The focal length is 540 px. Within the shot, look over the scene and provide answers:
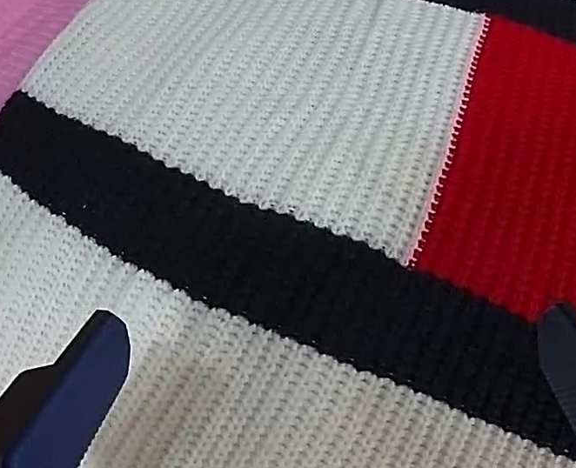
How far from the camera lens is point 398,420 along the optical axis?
183 millimetres

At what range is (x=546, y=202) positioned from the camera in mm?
213

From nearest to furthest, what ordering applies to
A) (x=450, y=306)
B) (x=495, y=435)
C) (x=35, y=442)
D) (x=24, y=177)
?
1. (x=35, y=442)
2. (x=495, y=435)
3. (x=450, y=306)
4. (x=24, y=177)

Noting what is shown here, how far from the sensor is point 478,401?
0.599ft

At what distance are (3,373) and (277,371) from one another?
0.373ft

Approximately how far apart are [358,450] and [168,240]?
0.361 ft

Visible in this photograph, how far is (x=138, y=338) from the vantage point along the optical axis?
0.198 m

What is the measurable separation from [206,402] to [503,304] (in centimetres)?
11.8

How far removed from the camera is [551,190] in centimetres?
21.6

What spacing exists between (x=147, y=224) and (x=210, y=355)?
0.201 ft

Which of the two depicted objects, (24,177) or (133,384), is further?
(24,177)

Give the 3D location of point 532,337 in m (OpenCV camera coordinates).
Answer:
(0.093, 0.042, 0.190)

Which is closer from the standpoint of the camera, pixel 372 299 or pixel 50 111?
pixel 372 299

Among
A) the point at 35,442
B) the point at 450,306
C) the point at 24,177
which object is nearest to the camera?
the point at 35,442

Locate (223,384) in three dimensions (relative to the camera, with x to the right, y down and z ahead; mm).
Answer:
(-24, 56, 192)

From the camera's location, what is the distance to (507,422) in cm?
17.8

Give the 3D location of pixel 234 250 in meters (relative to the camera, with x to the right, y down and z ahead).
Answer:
(-0.021, 0.007, 0.212)

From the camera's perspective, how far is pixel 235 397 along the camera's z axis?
0.624ft

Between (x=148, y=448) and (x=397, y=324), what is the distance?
10.4 centimetres

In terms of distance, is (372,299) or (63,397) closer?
(63,397)

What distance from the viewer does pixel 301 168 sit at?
227 mm

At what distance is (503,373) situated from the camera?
18.6cm

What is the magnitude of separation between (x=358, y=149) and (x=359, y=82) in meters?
0.039
